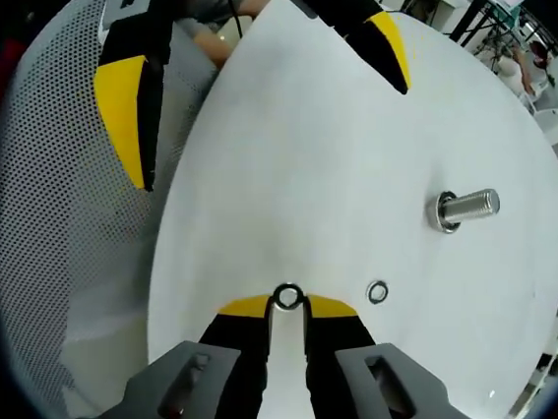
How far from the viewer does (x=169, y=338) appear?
132 mm

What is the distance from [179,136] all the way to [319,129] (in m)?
0.121

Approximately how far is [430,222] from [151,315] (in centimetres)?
24.9

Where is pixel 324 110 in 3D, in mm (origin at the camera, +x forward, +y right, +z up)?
(160, 38, 83)

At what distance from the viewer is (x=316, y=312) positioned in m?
0.087

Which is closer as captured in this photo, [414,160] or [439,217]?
[439,217]

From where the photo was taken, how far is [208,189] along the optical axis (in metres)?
0.150

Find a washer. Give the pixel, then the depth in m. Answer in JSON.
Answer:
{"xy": [288, 295], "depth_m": 0.129}

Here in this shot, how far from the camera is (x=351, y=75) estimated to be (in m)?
0.167

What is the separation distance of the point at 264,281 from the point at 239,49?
0.228 m

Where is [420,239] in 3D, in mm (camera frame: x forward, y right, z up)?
(143, 117, -25)

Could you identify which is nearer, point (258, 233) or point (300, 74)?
point (258, 233)

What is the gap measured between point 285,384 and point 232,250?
12.1cm

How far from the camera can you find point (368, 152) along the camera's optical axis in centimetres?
15.4

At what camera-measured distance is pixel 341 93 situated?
0.163 metres

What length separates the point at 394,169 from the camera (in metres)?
0.152

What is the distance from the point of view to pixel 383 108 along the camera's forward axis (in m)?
0.161

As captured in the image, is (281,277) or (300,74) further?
(300,74)
